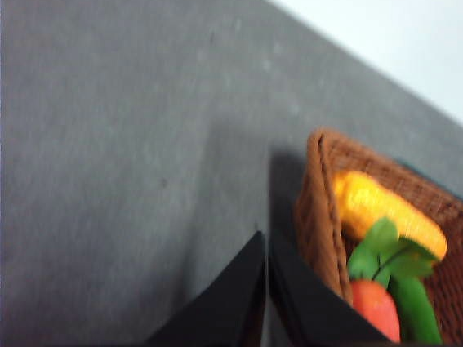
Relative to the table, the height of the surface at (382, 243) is 6.4 cm.
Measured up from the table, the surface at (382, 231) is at 6.9 cm.
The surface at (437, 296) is 1.6 cm above the table.
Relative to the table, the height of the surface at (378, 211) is 5.6 cm.
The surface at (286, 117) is 0.0 cm above the table.
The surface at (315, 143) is 6.5 cm above the table.
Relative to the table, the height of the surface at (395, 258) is 6.1 cm.
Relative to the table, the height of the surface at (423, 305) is 5.2 cm.
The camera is 19.5 cm above the table.
